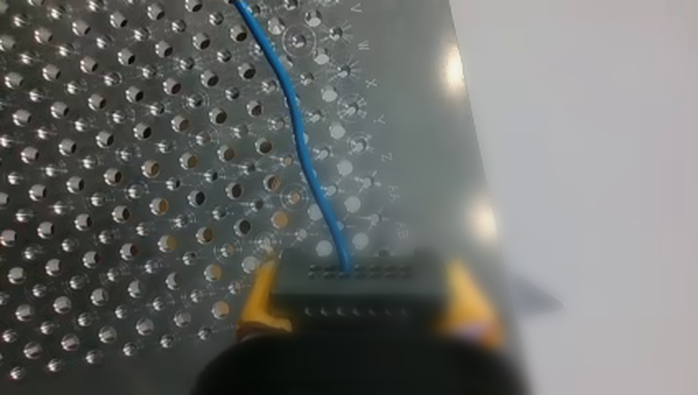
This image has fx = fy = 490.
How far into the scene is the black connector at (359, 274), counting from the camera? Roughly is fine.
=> 5 inches from the camera.
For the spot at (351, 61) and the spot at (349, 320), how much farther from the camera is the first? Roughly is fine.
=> My estimate is 6 inches.
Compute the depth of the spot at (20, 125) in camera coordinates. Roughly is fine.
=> Approximately 10 inches.
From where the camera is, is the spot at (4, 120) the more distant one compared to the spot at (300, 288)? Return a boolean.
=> true
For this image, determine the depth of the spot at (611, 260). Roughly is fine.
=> About 11 inches from the camera.
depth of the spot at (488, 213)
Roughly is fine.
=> About 10 inches from the camera.
